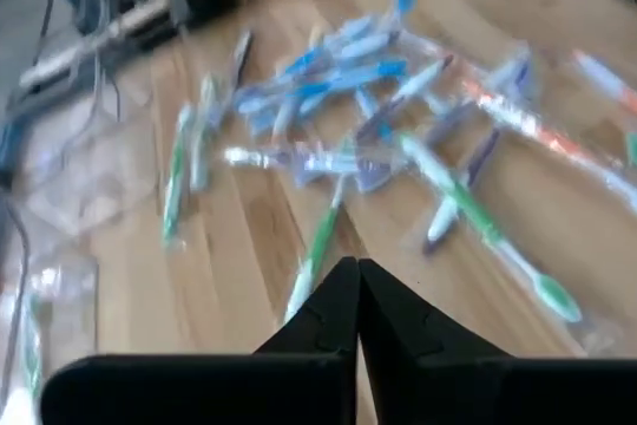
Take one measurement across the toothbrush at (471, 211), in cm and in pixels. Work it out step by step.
Physical size ≈ 18.3 cm
Edge pixels: (400, 138), (579, 321)
Size in the image = √((579 - 400)² + (321 - 138)²) = 256 px
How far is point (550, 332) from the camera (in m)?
0.234
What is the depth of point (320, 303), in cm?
7.6
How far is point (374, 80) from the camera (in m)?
0.388
